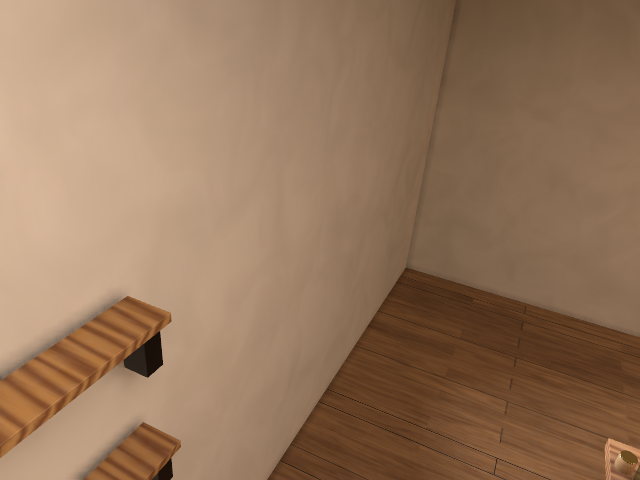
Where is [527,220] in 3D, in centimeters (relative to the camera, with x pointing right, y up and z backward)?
(175.6, 16.5, -428.1)

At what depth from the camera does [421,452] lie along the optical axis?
3061 mm

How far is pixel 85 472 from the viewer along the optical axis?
4.501 ft

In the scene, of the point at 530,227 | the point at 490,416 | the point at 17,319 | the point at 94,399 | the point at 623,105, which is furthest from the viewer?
the point at 530,227

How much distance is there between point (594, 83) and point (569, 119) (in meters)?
0.294

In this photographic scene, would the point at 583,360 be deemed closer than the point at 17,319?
No

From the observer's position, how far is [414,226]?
15.609ft

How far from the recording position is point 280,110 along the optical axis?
181.5cm

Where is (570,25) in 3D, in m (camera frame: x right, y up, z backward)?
(1.781, 1.525, -3.597)

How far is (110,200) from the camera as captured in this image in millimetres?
1187

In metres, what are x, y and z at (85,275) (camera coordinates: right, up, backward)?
(-0.546, -0.083, -1.179)

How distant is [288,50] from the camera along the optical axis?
175.1 cm

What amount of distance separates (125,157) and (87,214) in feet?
0.531

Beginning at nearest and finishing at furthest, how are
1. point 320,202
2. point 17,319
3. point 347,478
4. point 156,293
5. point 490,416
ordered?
point 17,319 < point 156,293 < point 320,202 < point 347,478 < point 490,416

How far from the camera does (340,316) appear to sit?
3.289m

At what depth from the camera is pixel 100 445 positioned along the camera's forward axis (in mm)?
1399

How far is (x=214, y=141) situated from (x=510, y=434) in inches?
109.49

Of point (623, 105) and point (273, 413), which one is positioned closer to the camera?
point (273, 413)

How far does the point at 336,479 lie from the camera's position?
112.35 inches

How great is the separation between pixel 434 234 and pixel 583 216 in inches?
48.73

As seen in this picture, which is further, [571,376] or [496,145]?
[496,145]

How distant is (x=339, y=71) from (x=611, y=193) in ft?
9.176

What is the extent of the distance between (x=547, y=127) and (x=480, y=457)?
2.484 meters
